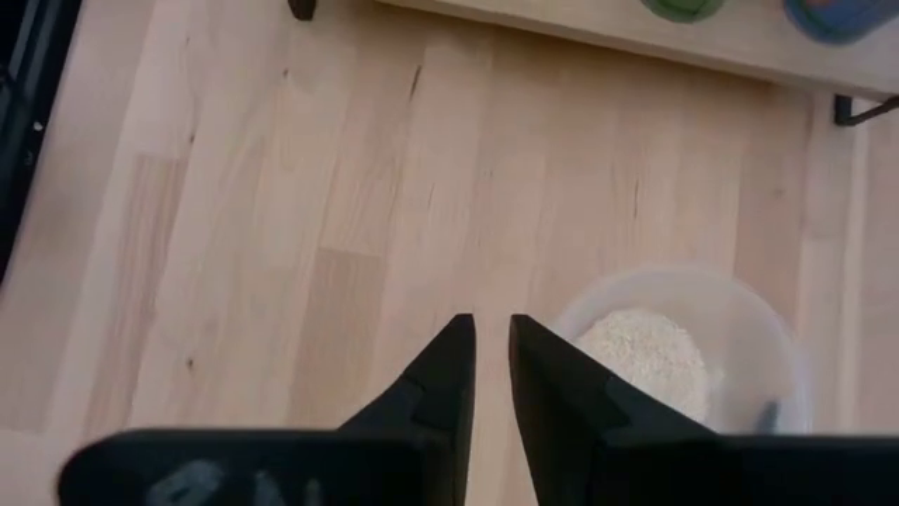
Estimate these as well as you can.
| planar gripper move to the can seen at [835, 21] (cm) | right by 22.3 and up by 9.1 |
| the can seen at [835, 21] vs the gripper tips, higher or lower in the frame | higher |
